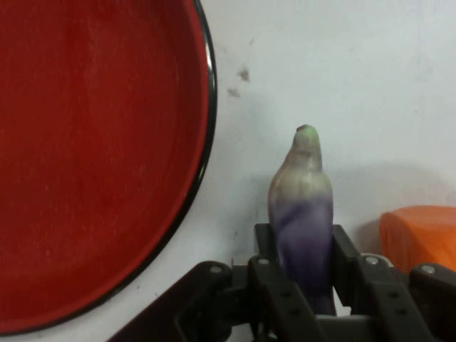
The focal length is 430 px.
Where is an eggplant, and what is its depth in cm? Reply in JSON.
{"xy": [303, 221], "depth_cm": 15.5}
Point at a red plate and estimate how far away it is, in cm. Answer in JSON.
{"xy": [86, 157], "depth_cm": 25.1}
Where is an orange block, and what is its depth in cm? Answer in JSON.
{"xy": [420, 231], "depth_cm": 18.7}
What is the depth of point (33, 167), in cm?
25.3
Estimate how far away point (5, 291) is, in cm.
24.9
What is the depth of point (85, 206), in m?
0.251
